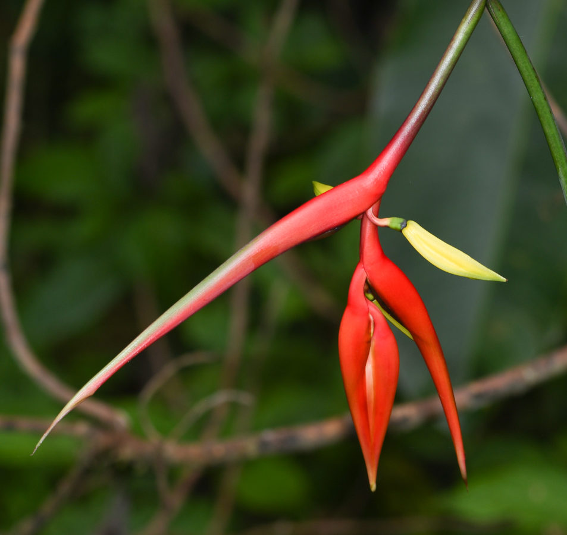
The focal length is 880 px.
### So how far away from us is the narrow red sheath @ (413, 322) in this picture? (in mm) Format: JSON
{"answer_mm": 257}

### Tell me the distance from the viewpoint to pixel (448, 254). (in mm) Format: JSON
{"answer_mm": 257}

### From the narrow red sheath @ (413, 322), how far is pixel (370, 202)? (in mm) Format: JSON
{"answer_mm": 37}

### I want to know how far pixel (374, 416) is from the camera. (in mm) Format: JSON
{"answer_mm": 267}

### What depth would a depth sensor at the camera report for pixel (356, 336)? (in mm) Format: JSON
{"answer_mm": 263}

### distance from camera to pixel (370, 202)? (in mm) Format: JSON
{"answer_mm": 257}

